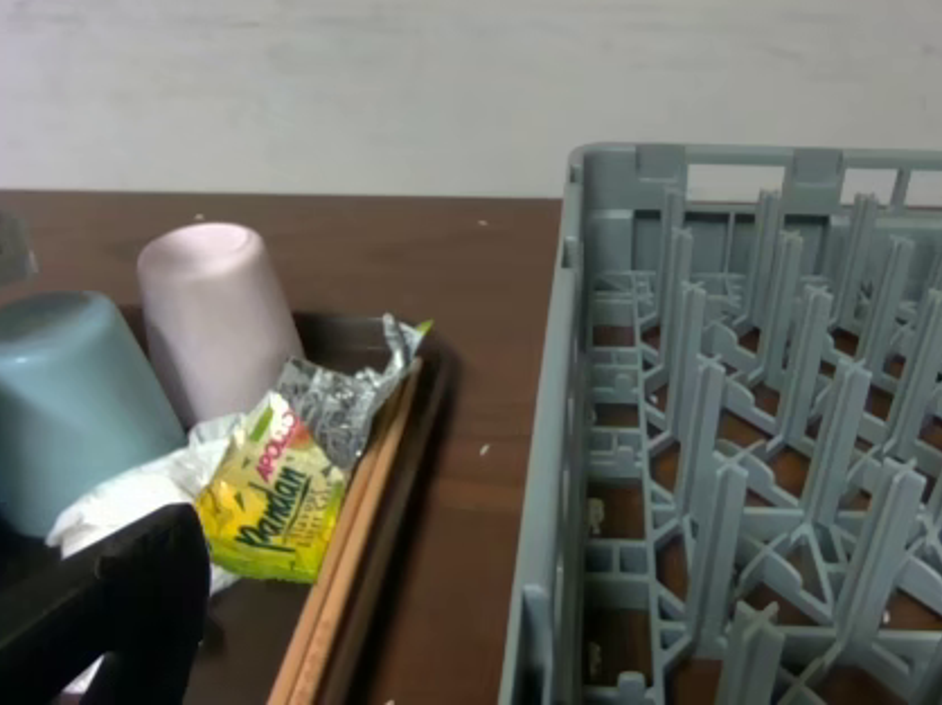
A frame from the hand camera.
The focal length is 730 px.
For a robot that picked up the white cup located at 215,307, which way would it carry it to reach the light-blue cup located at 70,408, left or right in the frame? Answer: left
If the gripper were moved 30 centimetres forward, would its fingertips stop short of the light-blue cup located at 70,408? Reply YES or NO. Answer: NO
